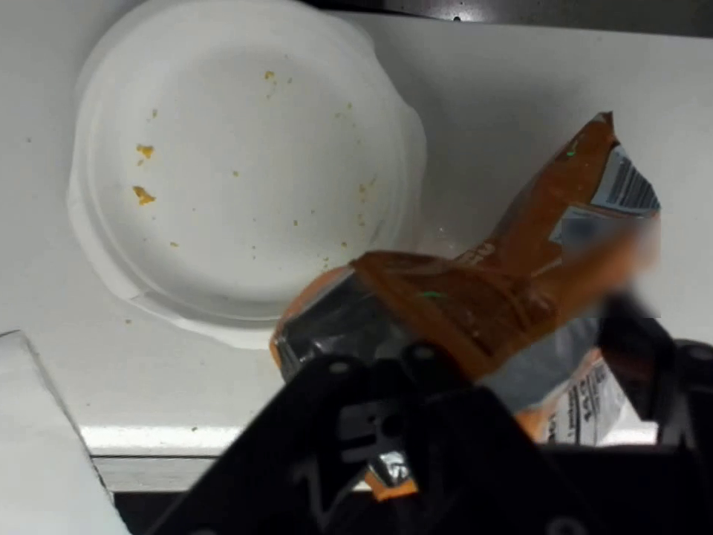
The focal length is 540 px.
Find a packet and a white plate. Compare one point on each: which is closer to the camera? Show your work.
Packet: at (534, 325), depth ≈ 15.1 cm
White plate: at (241, 84), depth ≈ 22.9 cm
Compare the depths: 15.1 < 22.9
Closer to the camera: packet
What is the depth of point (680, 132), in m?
0.25
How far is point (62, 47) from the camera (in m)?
0.22
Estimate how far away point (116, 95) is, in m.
0.22
